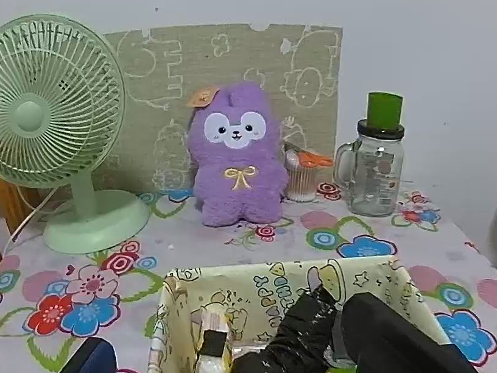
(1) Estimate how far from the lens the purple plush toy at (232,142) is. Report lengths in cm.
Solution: 52.2
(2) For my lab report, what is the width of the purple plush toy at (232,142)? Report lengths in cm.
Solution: 12.1
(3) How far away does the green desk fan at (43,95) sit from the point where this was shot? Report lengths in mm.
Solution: 329
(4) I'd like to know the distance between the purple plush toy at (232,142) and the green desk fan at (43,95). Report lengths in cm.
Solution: 27.1
